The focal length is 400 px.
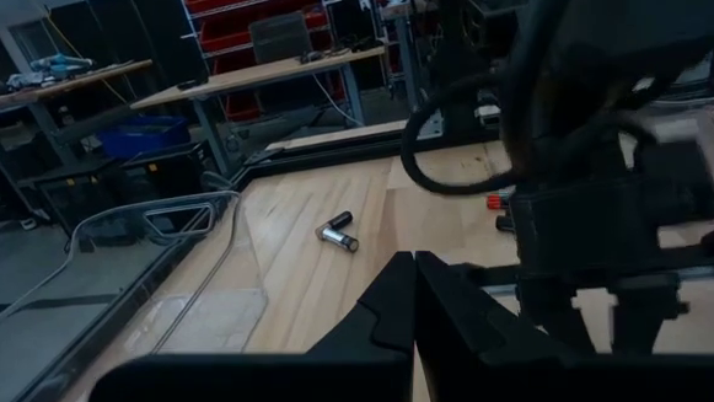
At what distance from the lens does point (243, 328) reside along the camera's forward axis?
361 millimetres

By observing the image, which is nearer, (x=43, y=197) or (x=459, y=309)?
(x=459, y=309)

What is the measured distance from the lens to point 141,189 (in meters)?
2.429

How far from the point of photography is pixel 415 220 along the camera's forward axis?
0.454 metres

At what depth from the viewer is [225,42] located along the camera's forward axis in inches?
132.86

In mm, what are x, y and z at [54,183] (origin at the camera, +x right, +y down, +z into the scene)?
(-1876, -107, 2531)

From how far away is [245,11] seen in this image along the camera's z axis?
3.347 metres

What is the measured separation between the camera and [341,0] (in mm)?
3101

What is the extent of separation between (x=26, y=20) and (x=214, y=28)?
1991mm

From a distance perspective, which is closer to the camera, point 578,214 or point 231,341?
point 578,214

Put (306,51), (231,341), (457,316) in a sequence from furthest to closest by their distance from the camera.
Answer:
(306,51) > (231,341) > (457,316)

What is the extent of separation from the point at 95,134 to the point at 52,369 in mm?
3395

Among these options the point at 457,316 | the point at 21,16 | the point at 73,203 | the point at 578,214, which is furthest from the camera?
the point at 21,16

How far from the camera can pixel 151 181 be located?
235.4cm

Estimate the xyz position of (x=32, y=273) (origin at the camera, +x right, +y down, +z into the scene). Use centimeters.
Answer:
(-199.0, 44.6, 250.8)

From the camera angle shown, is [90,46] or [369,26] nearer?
[369,26]

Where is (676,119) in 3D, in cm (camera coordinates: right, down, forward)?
(43.9, -11.1, 52.2)

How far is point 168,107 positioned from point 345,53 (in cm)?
170.4

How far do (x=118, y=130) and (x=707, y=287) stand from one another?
11.790 feet

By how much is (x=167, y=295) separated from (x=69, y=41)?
181.45 inches

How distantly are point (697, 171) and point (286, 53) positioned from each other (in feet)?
10.829

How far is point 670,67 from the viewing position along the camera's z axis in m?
0.134

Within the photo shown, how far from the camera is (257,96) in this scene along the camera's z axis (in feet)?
11.041
